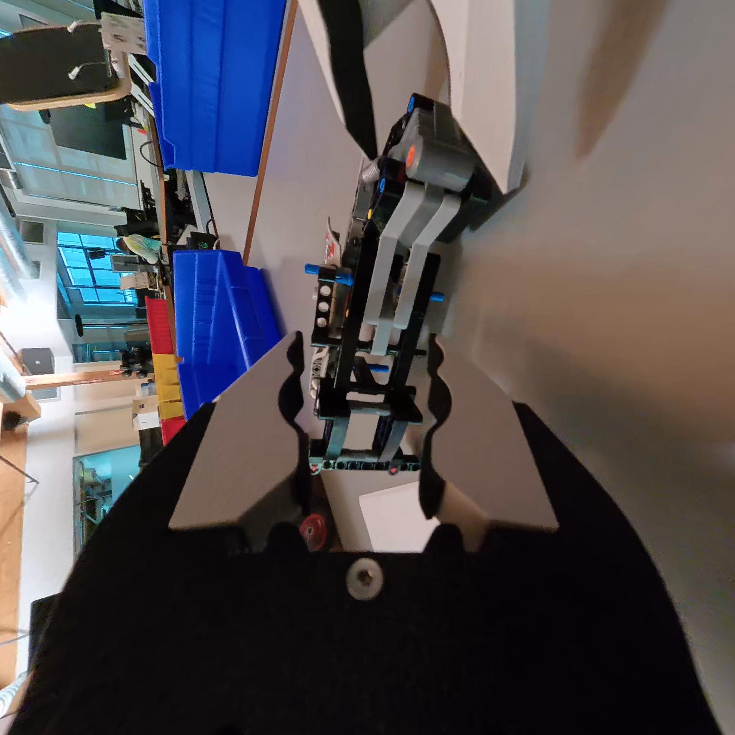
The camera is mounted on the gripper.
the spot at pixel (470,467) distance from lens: 73 mm
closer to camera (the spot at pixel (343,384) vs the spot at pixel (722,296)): The spot at pixel (722,296)
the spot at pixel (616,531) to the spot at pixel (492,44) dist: 106 mm
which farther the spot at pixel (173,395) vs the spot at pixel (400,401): The spot at pixel (173,395)
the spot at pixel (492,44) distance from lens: 68 mm
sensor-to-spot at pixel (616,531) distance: 61 mm
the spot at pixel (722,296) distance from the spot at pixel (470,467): 89 mm
